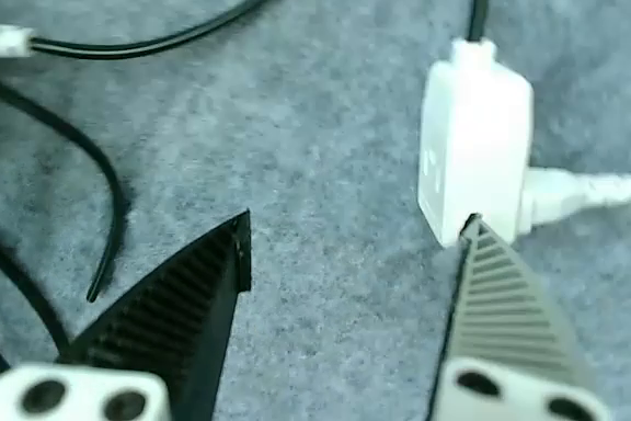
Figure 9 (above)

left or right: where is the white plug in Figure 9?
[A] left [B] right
B
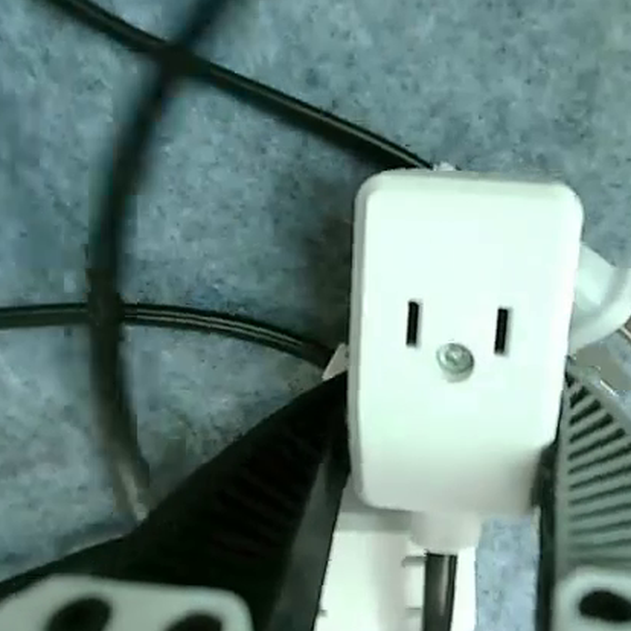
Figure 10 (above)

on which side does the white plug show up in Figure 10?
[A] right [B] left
A
